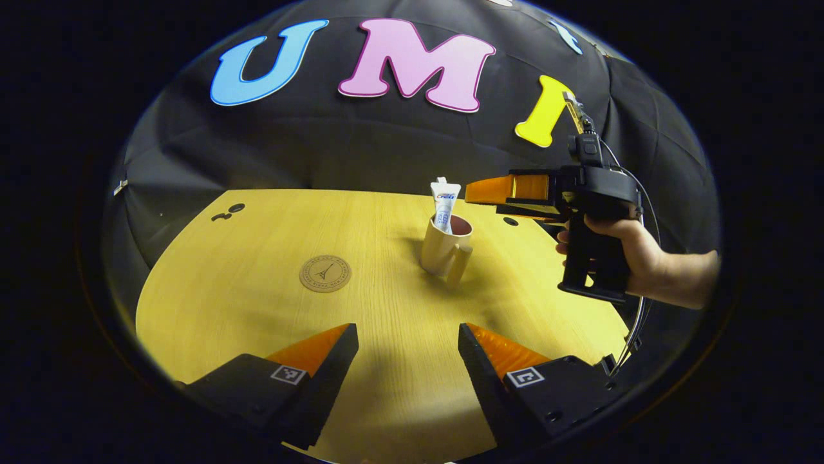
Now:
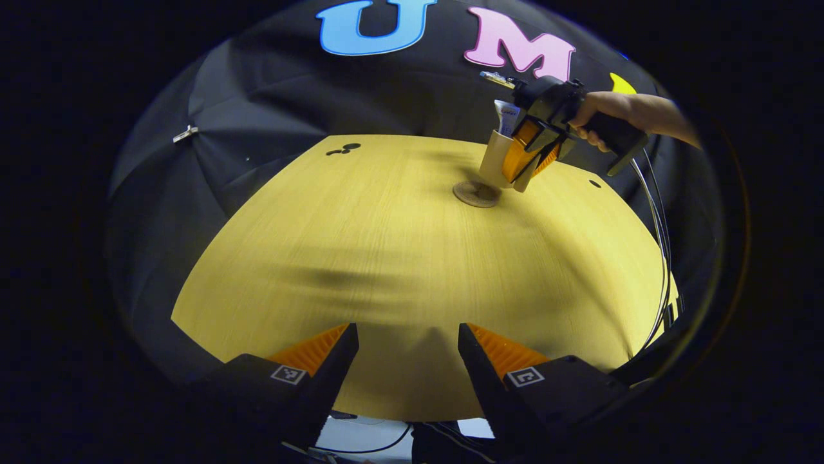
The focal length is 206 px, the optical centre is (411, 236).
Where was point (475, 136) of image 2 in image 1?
[364, 184]
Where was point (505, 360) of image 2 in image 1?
on the gripper
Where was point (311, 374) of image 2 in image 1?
on the gripper
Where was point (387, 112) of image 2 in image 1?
[270, 164]
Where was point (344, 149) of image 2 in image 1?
[227, 211]
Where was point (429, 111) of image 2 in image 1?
[308, 160]
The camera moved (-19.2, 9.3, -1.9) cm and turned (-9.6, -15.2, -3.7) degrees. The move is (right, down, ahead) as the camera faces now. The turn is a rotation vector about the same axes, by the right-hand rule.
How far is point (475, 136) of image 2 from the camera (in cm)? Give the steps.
Match in image 1: (364, 184)
Lens distortion: too large to triangulate
Estimated depth ≈ 58.8 cm
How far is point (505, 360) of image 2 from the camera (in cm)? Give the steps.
Match in image 1: it moves with the camera, so can't triangulate
Estimated depth ≈ 8.6 cm
